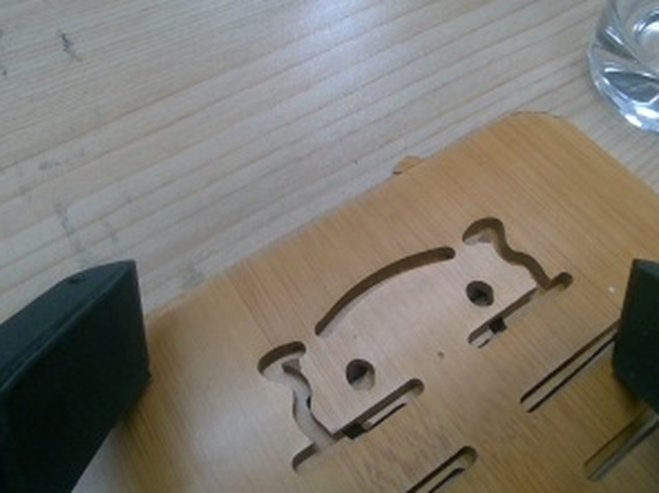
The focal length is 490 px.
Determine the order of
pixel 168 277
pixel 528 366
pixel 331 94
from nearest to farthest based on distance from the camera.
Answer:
1. pixel 528 366
2. pixel 168 277
3. pixel 331 94

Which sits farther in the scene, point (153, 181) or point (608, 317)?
point (153, 181)

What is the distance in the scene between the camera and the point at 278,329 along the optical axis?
9.4 cm

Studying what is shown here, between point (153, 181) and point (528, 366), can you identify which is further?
point (153, 181)

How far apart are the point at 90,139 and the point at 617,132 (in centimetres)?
15.2

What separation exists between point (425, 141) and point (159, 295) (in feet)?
0.27

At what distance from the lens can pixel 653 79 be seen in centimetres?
13.7

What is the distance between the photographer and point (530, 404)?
8.5 centimetres

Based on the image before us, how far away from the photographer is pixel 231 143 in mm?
137

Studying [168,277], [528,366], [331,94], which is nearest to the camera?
[528,366]

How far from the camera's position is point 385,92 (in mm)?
148

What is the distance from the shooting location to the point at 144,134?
0.14 metres

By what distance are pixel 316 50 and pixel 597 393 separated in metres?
0.13

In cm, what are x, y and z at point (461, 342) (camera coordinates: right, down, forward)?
(2.5, 1.8, 9.1)

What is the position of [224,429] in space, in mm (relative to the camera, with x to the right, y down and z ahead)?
(-18, 32, 84)

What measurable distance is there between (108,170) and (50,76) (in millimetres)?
46

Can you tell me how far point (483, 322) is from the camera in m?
0.09

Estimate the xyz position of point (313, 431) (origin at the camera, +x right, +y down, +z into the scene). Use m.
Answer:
(-0.003, 0.033, 0.085)

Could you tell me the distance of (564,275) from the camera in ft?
0.32

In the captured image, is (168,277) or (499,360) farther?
(168,277)

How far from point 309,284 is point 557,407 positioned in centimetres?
5.2

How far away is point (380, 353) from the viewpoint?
9.0 cm

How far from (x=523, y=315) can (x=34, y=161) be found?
132 millimetres
